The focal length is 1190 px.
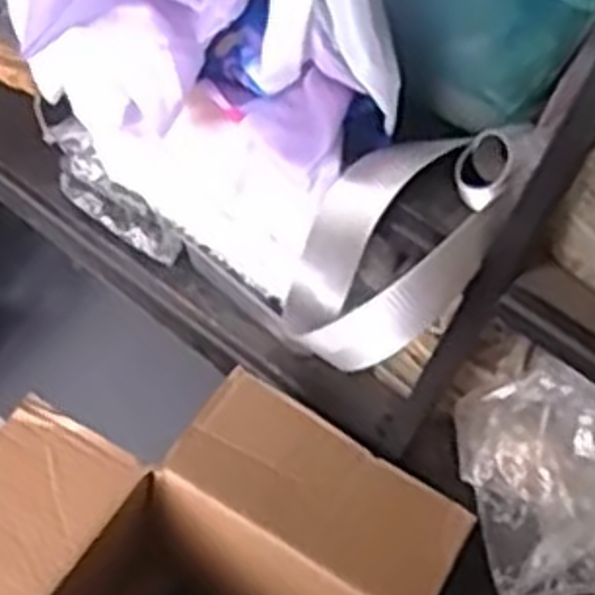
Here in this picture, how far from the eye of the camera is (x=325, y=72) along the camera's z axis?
68.8 cm

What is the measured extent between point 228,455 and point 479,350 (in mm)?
199

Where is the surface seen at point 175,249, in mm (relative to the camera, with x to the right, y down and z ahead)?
(-101, -39, 979)

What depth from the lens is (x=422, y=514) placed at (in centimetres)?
88.8

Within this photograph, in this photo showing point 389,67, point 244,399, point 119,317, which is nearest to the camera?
point 389,67

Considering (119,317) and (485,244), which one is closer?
(485,244)

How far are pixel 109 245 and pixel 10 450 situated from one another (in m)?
0.221

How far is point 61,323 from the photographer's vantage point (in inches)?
61.11

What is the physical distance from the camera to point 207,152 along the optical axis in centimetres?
77.3

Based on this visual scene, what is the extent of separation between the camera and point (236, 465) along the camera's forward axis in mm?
877

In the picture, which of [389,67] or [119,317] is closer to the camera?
[389,67]

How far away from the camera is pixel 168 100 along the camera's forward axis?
0.708m

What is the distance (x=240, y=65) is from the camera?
736 mm

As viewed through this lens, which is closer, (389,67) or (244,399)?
(389,67)

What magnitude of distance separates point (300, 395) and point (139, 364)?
655mm

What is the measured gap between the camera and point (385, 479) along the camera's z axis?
2.938 feet

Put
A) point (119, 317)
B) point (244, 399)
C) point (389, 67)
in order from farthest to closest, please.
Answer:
point (119, 317) → point (244, 399) → point (389, 67)

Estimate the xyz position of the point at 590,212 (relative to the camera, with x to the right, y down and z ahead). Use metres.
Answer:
(0.158, -0.046, 0.671)

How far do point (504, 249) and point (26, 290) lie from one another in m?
0.954

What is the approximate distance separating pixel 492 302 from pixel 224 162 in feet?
0.625

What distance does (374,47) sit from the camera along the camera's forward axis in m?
0.667

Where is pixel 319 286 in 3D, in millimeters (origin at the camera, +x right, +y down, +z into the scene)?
(14, -7, 771)

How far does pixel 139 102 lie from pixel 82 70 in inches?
3.91
